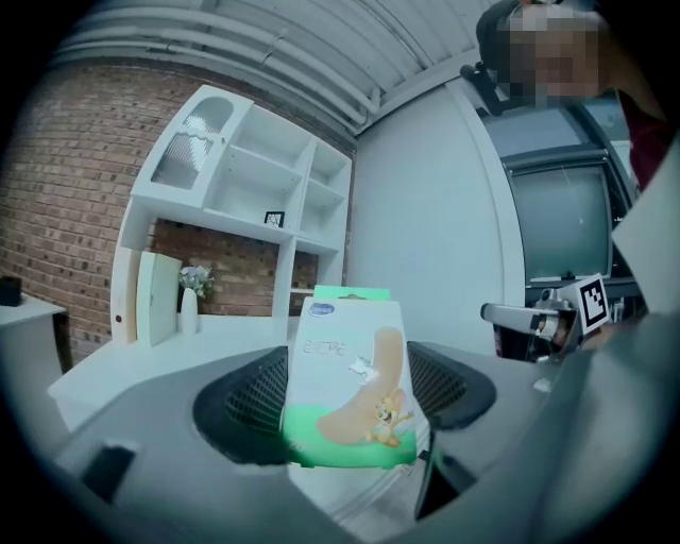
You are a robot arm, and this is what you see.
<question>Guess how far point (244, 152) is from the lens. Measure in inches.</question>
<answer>Around 21.9 inches.</answer>
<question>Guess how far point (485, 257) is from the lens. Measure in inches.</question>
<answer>Around 24.4 inches.</answer>
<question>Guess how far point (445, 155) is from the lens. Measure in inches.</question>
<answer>Around 31.2 inches.</answer>
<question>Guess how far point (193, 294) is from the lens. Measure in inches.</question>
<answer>Around 22.2 inches.</answer>
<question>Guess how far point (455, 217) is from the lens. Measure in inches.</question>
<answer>Around 29.5 inches.</answer>
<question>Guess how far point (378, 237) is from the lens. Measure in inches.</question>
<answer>Around 44.6 inches.</answer>
